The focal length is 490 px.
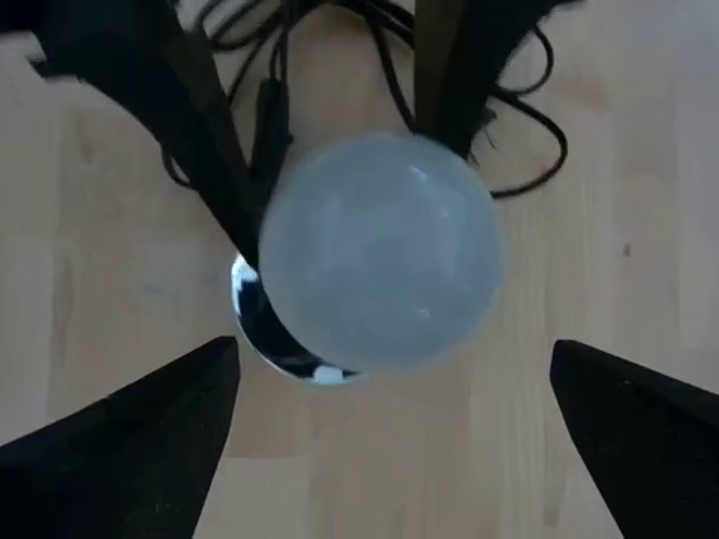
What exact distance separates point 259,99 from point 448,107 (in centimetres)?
15.5

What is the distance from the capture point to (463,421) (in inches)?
10.29

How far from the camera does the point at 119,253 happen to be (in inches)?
9.21

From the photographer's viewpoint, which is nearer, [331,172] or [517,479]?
[331,172]

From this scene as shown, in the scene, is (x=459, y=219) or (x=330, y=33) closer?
(x=459, y=219)

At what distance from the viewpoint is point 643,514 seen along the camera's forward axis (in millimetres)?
79

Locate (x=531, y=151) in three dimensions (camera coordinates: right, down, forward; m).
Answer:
(0.096, -0.066, 0.276)

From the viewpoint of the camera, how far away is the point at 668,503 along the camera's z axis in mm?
74

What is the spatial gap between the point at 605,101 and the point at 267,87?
194 millimetres

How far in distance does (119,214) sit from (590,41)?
0.914 feet

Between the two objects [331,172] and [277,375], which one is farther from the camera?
[277,375]

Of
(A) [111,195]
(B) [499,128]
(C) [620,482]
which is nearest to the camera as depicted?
(C) [620,482]

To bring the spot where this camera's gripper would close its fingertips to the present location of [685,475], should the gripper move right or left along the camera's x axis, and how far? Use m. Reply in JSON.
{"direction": "right", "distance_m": 0.039}

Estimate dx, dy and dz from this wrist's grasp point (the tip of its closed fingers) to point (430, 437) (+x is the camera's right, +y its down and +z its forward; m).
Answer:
(0.030, 0.070, 0.148)

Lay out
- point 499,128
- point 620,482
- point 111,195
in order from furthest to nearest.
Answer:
point 499,128 > point 111,195 > point 620,482

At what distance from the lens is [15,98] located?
22.9cm

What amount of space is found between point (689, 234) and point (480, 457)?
18.1 centimetres

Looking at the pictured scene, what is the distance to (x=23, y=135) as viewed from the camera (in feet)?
0.750

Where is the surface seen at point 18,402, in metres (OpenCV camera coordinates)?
(-0.161, 0.063, 0.223)

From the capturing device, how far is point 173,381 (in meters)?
0.081

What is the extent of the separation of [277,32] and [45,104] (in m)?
0.120

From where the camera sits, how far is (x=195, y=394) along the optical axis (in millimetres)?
83

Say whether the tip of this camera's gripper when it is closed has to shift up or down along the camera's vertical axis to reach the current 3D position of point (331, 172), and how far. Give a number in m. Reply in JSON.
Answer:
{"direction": "up", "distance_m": 0.038}

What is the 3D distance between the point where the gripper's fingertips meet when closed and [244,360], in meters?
0.150

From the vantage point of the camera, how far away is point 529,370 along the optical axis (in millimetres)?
269

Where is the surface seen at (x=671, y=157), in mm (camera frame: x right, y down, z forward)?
(185, -66, 292)

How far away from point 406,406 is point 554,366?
6.21 inches
